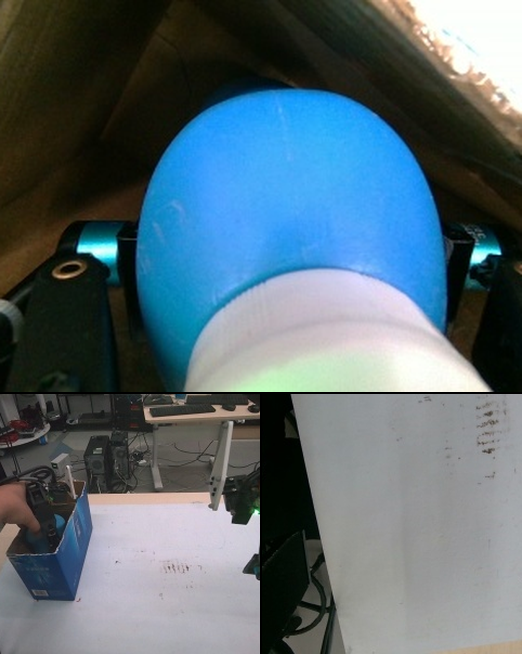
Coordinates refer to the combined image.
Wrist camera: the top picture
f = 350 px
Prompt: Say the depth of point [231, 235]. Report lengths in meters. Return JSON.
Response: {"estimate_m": 0.067}

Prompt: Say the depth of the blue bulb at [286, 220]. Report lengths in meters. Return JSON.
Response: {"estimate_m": 0.066}

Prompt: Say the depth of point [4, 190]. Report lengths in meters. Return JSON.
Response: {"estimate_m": 0.096}

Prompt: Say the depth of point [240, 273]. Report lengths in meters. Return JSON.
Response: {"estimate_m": 0.065}

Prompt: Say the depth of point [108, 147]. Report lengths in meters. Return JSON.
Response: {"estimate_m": 0.197}

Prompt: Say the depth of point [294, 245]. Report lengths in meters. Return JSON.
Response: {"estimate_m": 0.065}

